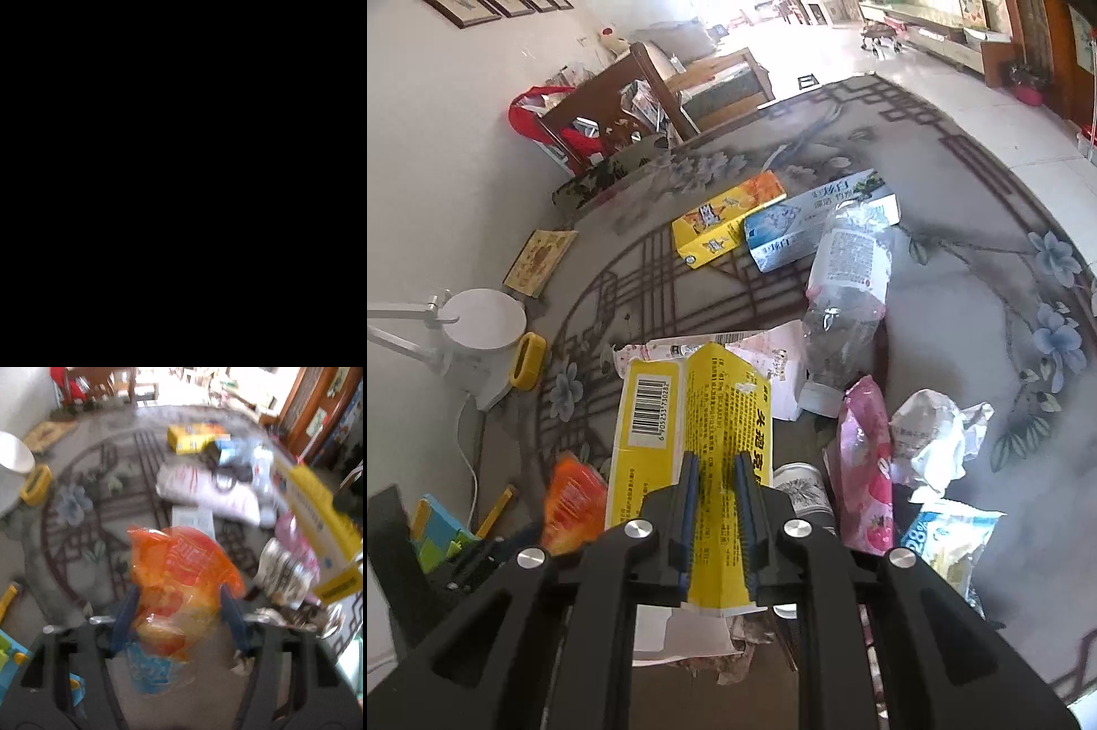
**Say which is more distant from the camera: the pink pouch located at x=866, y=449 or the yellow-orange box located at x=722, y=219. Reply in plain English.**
It would be the yellow-orange box.

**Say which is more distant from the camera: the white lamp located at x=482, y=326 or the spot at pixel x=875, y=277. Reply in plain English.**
It would be the white lamp located at x=482, y=326.

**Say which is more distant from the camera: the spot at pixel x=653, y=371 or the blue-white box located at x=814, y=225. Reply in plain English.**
It would be the blue-white box located at x=814, y=225.

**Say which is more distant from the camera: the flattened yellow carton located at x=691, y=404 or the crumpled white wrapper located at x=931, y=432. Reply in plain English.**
It would be the crumpled white wrapper.

